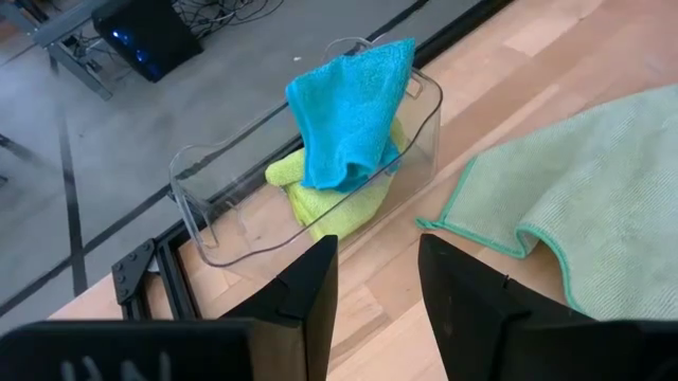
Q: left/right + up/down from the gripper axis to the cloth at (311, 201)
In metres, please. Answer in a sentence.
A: To center the cloth at (311, 201) on the tool axis, the gripper moves 0.044 m to the left and 0.081 m down.
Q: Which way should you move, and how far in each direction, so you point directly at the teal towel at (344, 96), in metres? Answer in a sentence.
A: Adjust 0.008 m to the left and 0.029 m up.
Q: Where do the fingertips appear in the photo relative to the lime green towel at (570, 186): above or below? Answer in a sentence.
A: In the photo, the fingertips are below the lime green towel at (570, 186).
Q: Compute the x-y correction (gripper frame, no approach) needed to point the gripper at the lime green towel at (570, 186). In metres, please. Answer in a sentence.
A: The sideways and vertical offset from the gripper's axis to the lime green towel at (570, 186) is 0.185 m to the right and 0.039 m down.
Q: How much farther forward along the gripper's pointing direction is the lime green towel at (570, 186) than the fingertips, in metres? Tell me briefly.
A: 0.180 m from the fingertips.
